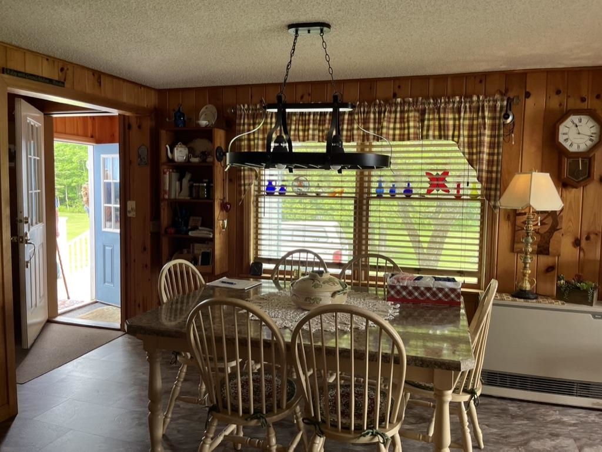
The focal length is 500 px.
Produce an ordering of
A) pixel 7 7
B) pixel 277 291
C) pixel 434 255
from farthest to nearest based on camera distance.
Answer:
1. pixel 434 255
2. pixel 277 291
3. pixel 7 7

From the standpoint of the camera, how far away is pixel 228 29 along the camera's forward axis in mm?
2871

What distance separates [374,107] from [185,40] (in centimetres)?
159

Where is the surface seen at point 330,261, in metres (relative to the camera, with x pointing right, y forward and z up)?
(0.26, 4.29, -0.31)

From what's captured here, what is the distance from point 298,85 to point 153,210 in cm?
179

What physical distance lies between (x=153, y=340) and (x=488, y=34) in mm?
2494

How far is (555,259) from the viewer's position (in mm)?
3705

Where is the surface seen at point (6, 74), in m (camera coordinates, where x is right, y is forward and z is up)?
(-1.88, 3.17, 0.97)

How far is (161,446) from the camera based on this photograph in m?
2.59

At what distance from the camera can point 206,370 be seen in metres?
2.20

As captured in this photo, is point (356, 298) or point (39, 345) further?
point (39, 345)

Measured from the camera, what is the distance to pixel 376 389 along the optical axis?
1.95 meters

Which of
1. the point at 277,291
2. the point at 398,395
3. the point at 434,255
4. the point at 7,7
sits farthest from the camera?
the point at 434,255

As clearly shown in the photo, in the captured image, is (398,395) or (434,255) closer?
(398,395)

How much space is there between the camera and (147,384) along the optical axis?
3.61 meters

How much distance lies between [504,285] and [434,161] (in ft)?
3.62

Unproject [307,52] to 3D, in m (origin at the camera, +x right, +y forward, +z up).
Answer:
(0.05, 3.34, 1.17)

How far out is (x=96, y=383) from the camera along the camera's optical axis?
3.59 metres

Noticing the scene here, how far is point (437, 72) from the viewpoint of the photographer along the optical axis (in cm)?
378

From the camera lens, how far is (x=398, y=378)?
1.97 metres

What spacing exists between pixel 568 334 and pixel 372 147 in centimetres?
198

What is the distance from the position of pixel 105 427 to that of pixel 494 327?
262 centimetres

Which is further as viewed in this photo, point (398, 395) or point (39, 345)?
point (39, 345)
